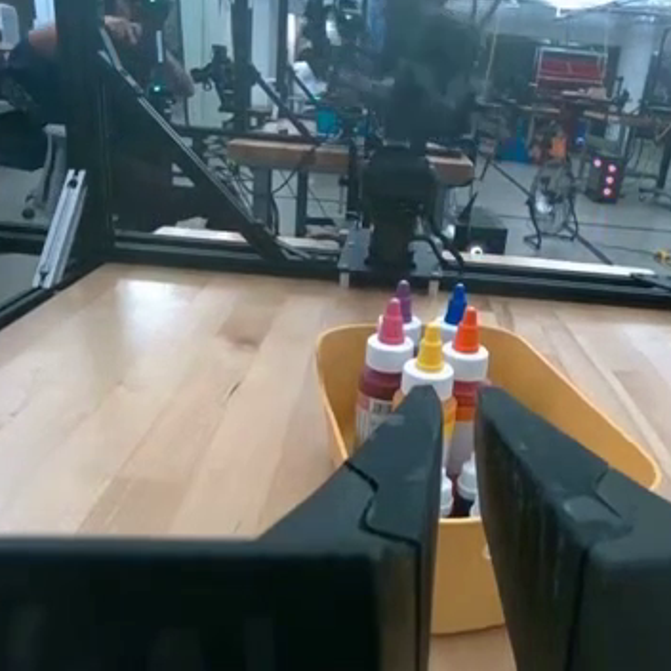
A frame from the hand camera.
Query: How much space is there between your fingertips and the white cap at pixel [467, 363]?
Result: The fingertips are 231 millimeters from the white cap at pixel [467, 363].
